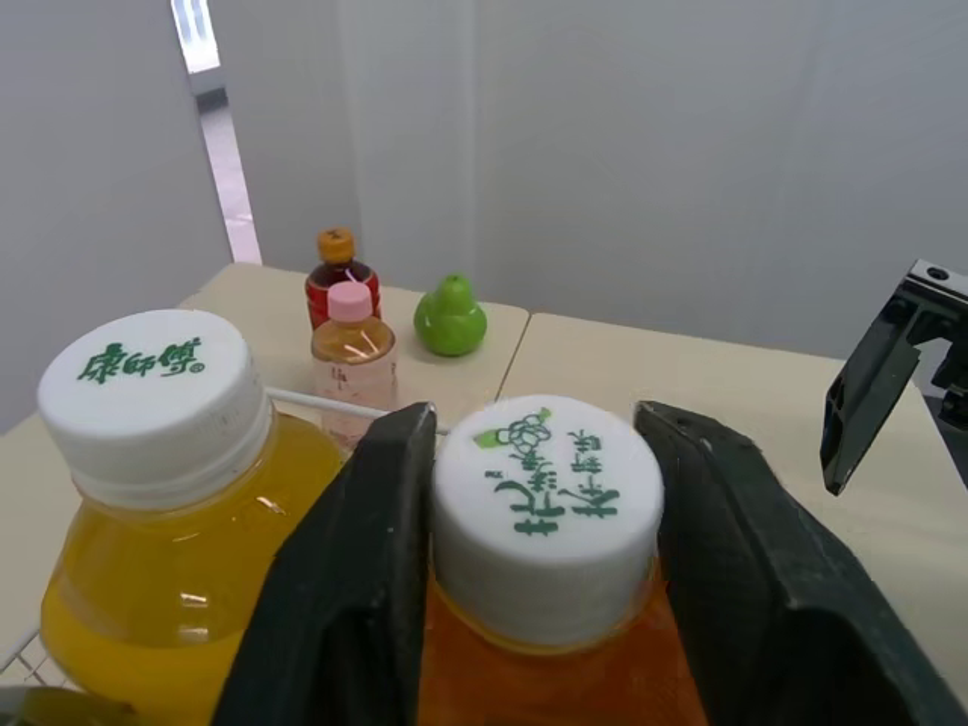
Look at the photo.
1. Does a 2 in opening suffice to grasp the green pear across its width?
no
2. The yellow drink bottle is how far from the camera in inches?
3.7
3. Taking depth into account, what's the distance between the green pear and the yellow drink bottle in inches?
18.7
